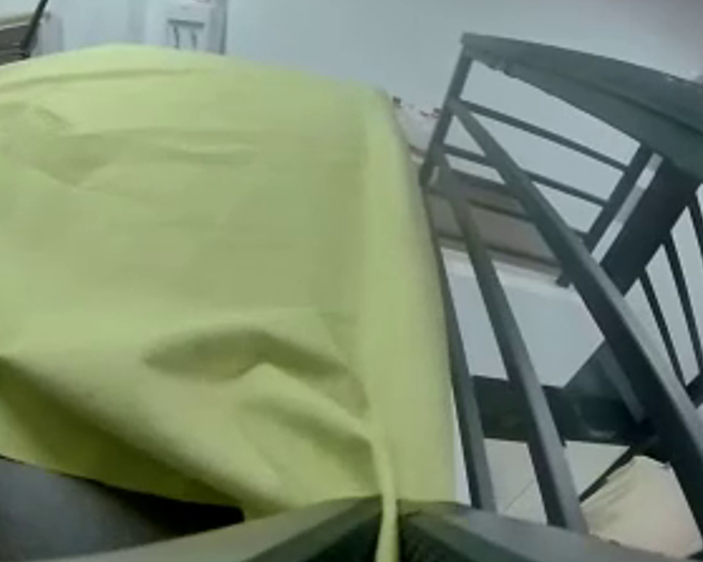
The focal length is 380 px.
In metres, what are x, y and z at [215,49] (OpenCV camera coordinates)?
(-0.863, -1.449, 2.161)

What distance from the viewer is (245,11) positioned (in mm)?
2131

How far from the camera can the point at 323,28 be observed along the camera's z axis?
2.175 m

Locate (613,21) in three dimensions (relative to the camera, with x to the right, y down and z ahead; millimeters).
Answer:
(1605, -1686, 1843)

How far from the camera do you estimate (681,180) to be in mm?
1204

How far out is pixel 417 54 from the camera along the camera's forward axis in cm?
220.0

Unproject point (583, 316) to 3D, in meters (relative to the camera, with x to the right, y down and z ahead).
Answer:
(1.060, 0.152, 1.553)

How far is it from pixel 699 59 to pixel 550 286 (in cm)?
217.7

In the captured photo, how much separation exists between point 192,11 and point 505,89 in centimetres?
197.4

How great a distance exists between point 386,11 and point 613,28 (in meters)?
1.444

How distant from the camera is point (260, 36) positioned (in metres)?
2.222

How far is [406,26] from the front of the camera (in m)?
2.118

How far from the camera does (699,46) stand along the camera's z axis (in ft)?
5.757

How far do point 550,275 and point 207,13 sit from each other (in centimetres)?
235.7

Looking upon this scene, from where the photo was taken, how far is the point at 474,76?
7.293 feet

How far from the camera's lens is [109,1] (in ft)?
6.329
